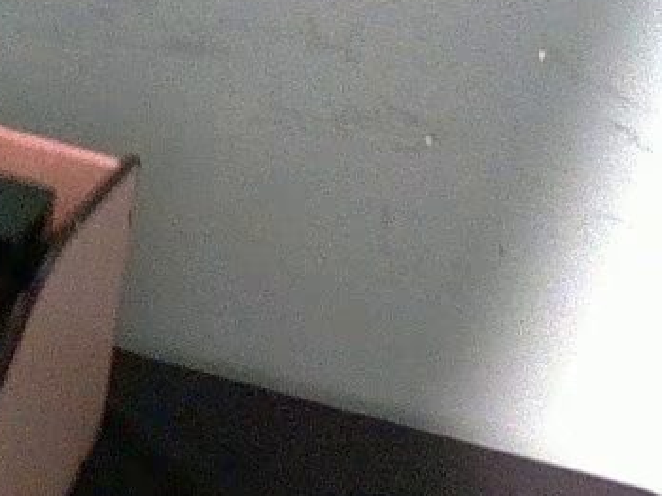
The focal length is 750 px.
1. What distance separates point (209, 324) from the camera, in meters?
0.413
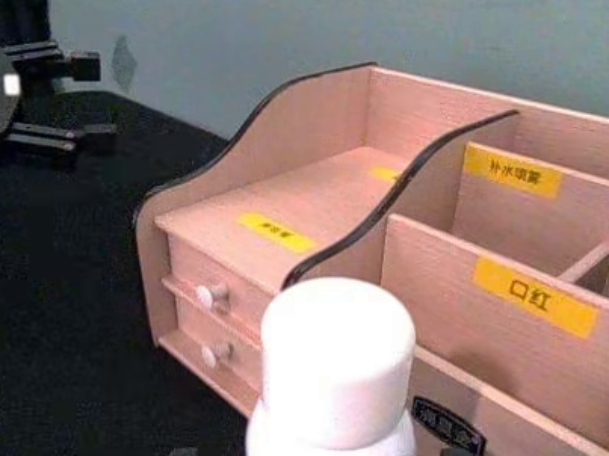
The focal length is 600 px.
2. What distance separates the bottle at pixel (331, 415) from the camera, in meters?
0.126
